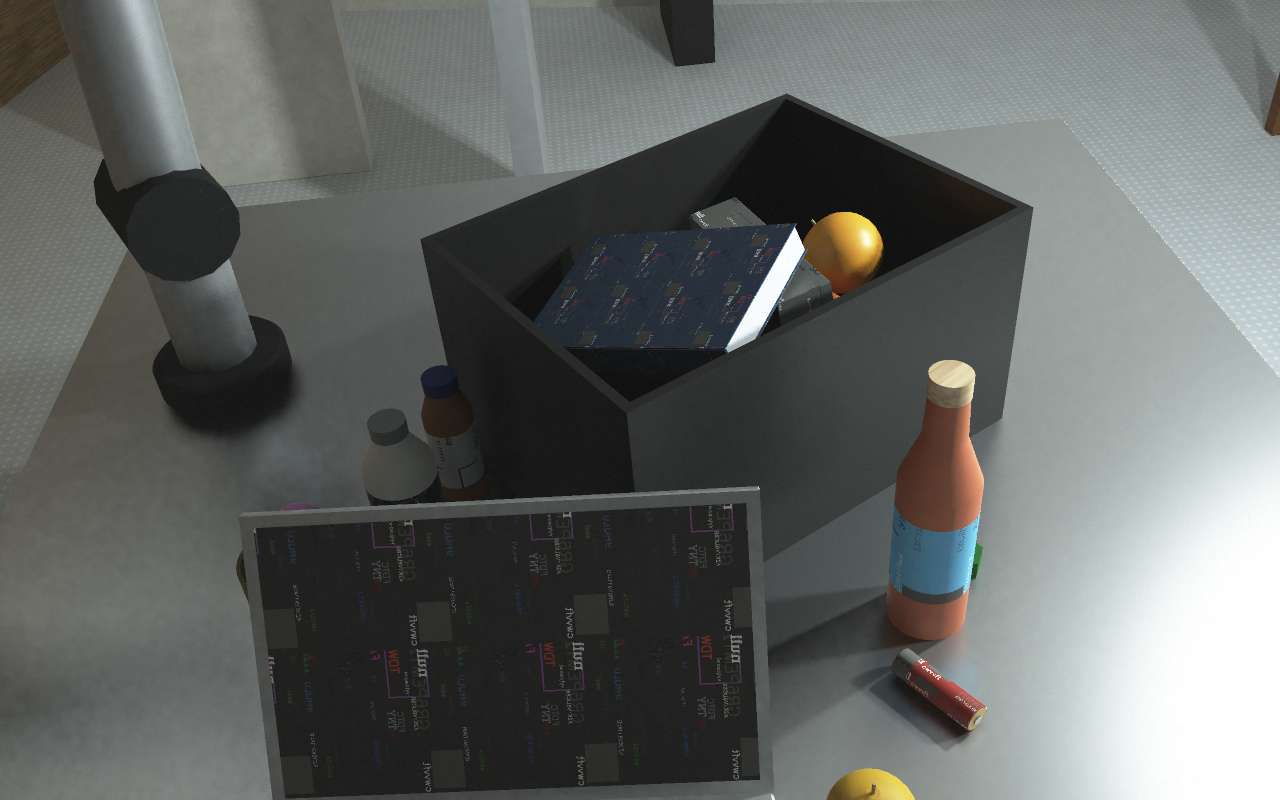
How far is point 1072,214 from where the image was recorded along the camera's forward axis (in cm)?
136.5

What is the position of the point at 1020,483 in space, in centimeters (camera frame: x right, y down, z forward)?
(32.7, 7.2, 103.0)

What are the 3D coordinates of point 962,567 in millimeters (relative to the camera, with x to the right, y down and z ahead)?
(232, 121, 863)

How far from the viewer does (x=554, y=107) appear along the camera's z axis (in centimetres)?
349.2

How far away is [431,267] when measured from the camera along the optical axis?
1000 mm

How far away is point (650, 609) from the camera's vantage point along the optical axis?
782 millimetres

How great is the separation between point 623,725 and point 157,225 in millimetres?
618

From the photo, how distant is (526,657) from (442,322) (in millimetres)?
355

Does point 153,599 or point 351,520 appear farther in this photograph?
point 153,599

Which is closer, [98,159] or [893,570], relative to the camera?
[893,570]

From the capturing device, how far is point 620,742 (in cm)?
79.8

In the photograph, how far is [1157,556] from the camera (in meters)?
0.953

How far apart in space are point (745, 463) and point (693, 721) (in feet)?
0.660

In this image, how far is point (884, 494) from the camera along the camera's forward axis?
3.384ft

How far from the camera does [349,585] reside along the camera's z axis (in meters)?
0.787

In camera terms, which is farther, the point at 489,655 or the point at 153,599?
the point at 153,599

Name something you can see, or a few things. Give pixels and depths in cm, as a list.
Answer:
- book [671,296]: 95.1 cm
- bottle [936,512]: 82.3 cm

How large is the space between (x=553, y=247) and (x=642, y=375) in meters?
0.144
